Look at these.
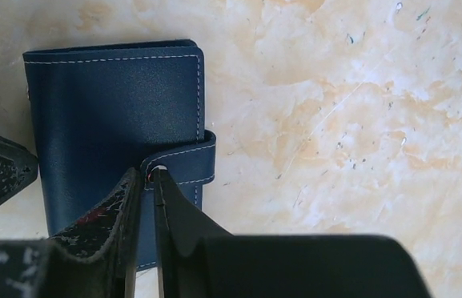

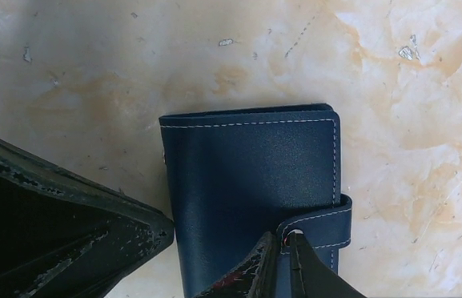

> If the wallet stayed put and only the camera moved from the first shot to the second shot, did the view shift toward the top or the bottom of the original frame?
the top
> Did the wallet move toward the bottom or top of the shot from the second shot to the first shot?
top
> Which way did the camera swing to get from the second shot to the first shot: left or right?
right
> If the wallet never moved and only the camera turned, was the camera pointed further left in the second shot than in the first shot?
yes
